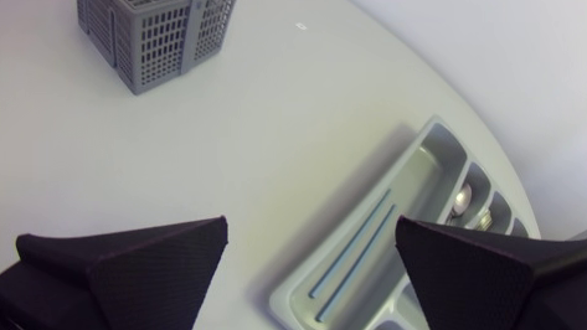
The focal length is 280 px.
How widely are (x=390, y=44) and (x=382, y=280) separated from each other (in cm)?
52.6

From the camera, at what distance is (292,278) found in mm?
219

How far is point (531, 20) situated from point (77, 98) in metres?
0.828

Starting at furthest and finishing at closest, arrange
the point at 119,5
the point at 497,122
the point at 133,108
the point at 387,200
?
1. the point at 497,122
2. the point at 387,200
3. the point at 133,108
4. the point at 119,5

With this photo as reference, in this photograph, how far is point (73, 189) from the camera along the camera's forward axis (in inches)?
8.37

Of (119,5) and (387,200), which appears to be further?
(387,200)

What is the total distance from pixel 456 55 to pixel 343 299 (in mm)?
616

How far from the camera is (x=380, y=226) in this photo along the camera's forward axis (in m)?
0.318

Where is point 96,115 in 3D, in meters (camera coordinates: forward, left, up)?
(0.255, 0.221, 0.051)

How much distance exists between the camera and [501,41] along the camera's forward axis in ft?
1.549

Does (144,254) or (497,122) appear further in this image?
(497,122)

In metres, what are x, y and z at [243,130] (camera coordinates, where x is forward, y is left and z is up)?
(0.319, 0.057, 0.039)

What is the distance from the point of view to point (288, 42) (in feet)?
1.433

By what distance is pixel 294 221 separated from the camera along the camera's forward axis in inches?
11.26

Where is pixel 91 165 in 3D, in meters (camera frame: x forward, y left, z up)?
(0.231, 0.204, -0.003)

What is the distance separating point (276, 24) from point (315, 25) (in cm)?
9.0

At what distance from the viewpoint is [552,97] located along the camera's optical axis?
1.470ft

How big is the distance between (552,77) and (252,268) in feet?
2.388

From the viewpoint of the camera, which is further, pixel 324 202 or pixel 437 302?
pixel 324 202

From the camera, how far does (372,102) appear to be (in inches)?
17.17

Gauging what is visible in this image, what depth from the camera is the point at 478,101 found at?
1.949 ft

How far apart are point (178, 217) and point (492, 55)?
2.296 ft

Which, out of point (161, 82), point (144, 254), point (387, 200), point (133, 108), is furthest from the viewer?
point (387, 200)
